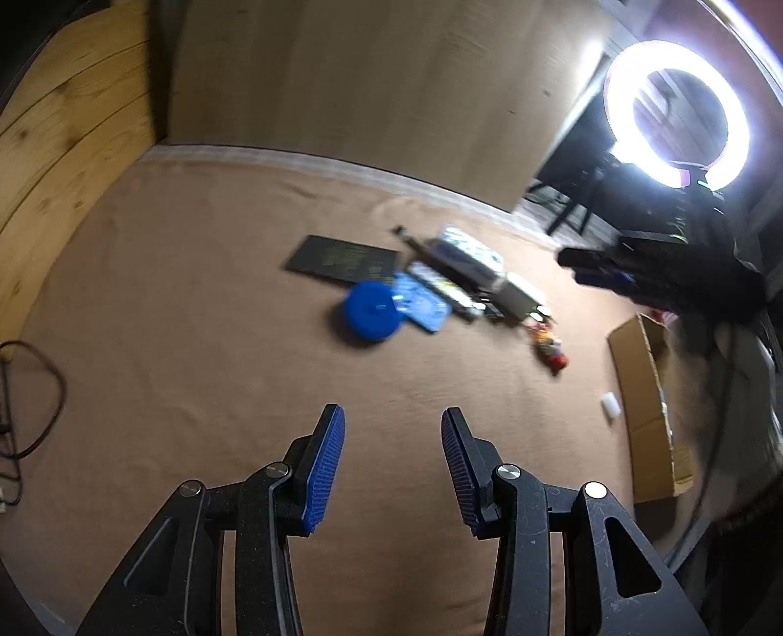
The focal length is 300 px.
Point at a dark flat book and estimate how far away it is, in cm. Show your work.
Location: (343, 260)
Opposite edges: (293, 253), (393, 272)
Size in the image = sqrt((393 - 293)**2 + (272 - 253)**2) = 102 px
Real size ~ 9.4 cm
Distance from the camera = focal length * real size / size in the image = 300 * 9.4 / 102 = 27.6 cm
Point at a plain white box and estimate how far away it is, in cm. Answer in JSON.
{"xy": [521, 294], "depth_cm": 28.6}
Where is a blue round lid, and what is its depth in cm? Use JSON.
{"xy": [370, 311], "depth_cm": 23.7}
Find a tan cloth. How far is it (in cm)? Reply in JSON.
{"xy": [206, 343], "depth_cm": 19.5}
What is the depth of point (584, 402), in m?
0.287
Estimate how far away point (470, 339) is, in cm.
27.4
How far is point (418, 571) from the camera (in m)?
0.162
